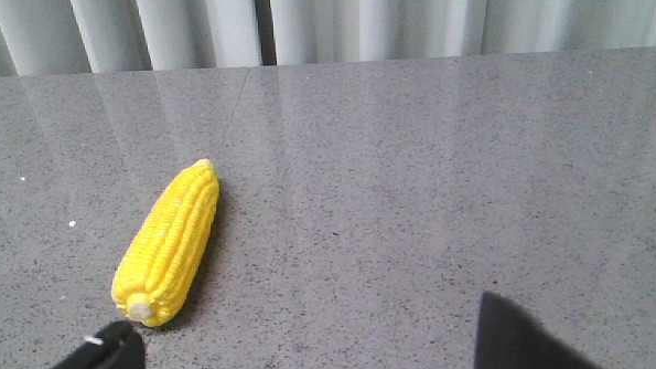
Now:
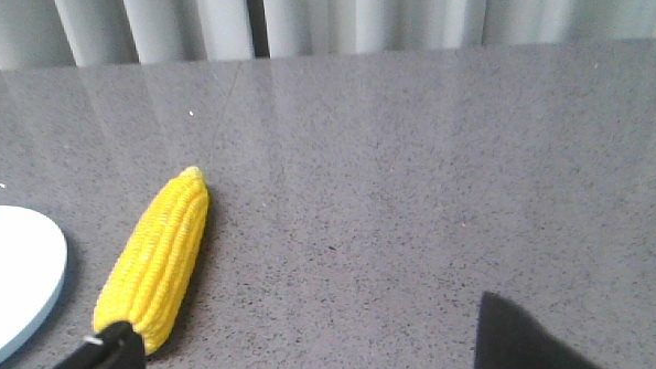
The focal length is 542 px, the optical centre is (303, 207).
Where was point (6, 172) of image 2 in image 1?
[25, 167]
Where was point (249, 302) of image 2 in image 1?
[257, 280]
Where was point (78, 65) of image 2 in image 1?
[94, 72]
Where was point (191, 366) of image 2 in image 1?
[202, 335]
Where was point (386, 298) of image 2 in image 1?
[387, 277]
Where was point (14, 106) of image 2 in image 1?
[34, 108]
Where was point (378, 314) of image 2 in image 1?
[379, 291]
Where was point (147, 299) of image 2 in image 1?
[162, 270]
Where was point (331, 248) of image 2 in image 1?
[334, 233]
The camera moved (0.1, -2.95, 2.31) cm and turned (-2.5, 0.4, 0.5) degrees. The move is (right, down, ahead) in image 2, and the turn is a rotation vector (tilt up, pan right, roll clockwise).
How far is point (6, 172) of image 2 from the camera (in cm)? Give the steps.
Same point in image 1: (25, 167)
Lens distortion: small
Corrected for the turn = (25, 167) rotated by (2.5, -0.4, -0.5) degrees = (19, 145)
Disparity in y = 145 - 172 = -27 px
Pixels from centre = 145 - 207 = -62 px
Depth = (focal length * move down - pixels from centre * move ahead) / disparity = (542 * (-2.95) - (-62) * 2.31) / (-27) = (-1598.9 - (-143.22)) / (-27) = -1455.68 / (-27) = 53.9 cm
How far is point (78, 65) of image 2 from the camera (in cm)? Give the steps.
Same point in image 1: (94, 72)
Lens distortion: small
Corrected for the turn = (94, 72) rotated by (2.5, -0.4, -0.5) degrees = (86, 48)
Disparity in y = 48 - 65 = -17 px
Pixels from centre = 48 - 207 = -159 px
Depth = (focal length * move down - pixels from centre * move ahead) / disparity = (542 * (-2.95) - (-159) * 2.31) / (-17) = (-1598.9 - (-367.29)) / (-17) = -1231.61 / (-17) = 72.4 cm
